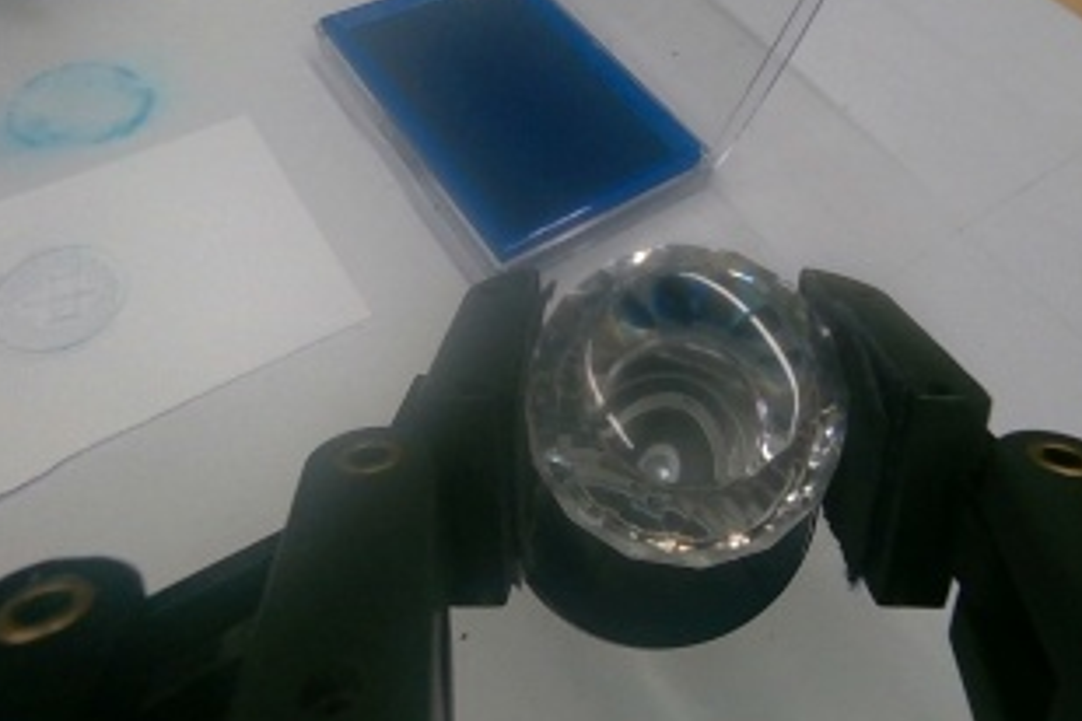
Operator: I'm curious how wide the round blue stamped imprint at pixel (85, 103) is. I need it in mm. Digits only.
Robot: 49
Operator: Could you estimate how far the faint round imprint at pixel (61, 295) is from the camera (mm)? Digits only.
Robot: 231
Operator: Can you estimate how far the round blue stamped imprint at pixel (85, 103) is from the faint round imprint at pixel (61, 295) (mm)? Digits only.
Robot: 87
